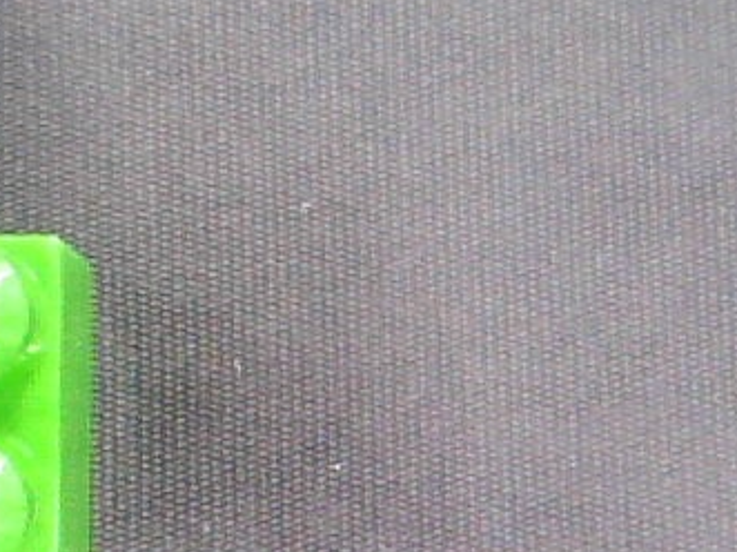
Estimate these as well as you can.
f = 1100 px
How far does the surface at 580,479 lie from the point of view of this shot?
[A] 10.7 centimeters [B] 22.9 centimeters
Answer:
B
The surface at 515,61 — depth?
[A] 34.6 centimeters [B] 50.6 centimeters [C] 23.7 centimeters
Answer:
C
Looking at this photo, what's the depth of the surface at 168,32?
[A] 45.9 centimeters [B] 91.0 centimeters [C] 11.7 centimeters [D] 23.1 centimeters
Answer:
D
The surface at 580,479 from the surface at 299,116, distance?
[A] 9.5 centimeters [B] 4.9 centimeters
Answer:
A
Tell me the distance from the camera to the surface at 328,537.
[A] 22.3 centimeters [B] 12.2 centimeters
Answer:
A
